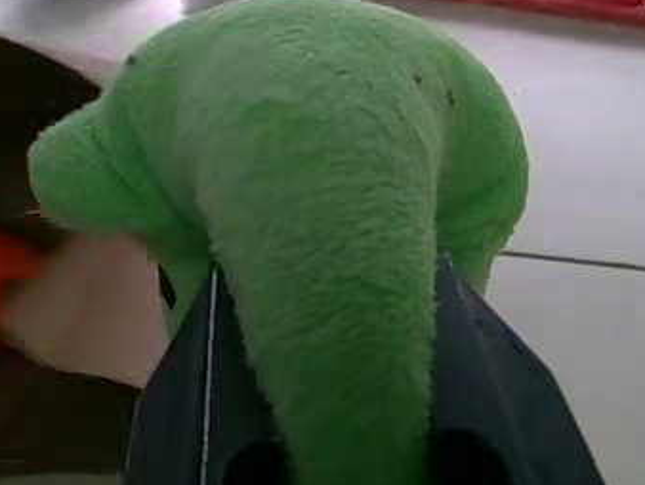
viewer distance to the spot at pixel (455, 228): 10.8 cm
viewer distance to the spot at pixel (247, 274): 6.9 cm
viewer distance to the spot at pixel (174, 443): 6.1 cm
viewer distance to the spot at pixel (216, 128): 7.9 cm
viewer distance to the spot at pixel (235, 35): 9.0 cm
viewer distance to the spot at pixel (245, 167): 7.3 cm
